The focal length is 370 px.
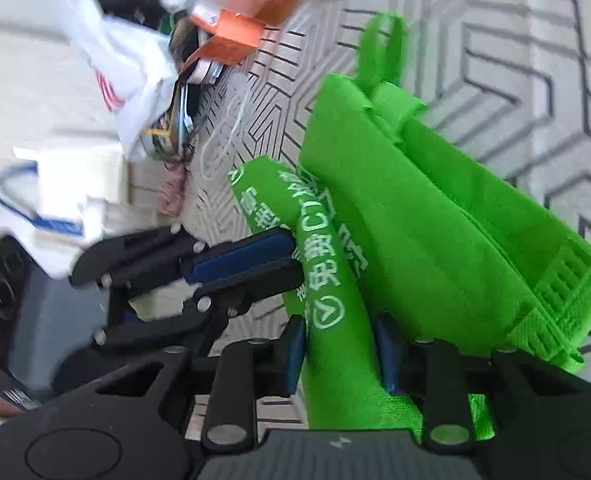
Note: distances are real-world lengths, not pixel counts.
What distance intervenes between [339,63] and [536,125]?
0.511 ft

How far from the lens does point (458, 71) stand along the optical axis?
0.145m

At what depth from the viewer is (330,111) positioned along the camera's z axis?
0.187m

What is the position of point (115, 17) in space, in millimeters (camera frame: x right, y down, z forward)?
(-245, -286, 391)

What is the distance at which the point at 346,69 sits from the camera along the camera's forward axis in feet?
0.738

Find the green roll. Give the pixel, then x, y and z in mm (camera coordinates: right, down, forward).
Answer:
(331, 291), at (13, 19, 137)

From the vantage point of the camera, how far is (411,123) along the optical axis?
0.156 m

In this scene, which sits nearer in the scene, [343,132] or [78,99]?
[343,132]

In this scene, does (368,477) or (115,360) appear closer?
(368,477)

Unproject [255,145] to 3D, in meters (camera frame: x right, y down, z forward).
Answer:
(-0.038, -0.087, 0.341)

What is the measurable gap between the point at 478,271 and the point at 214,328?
0.116m

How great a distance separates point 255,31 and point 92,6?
219 mm

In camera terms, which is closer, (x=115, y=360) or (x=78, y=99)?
(x=115, y=360)

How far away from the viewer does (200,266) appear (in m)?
0.195

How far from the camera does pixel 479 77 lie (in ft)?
0.442

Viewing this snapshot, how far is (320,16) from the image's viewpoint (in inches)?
10.64

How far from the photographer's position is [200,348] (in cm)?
16.0

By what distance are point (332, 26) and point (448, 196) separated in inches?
7.28
